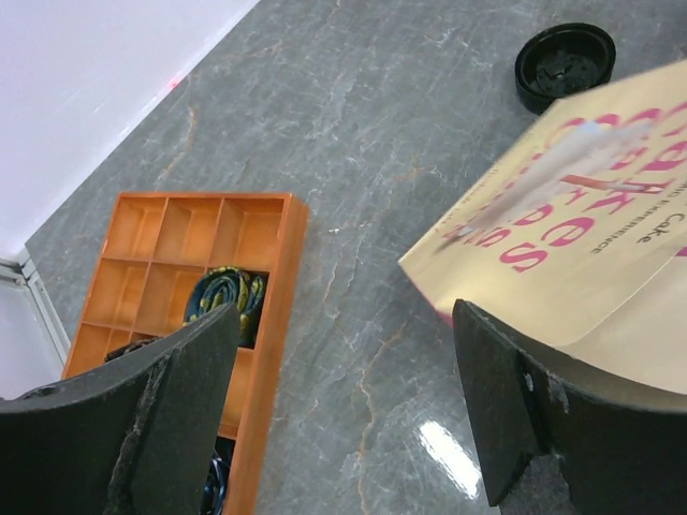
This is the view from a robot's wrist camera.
Prompt: Which direction and how far sideways to align the fingertips with the orange tray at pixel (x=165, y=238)? Report lengths in m.
Response: 0.227 m left

Prompt: In the direction the gripper is pointing, how far off is the orange tray? Report lengths in m.
Response: 0.272 m

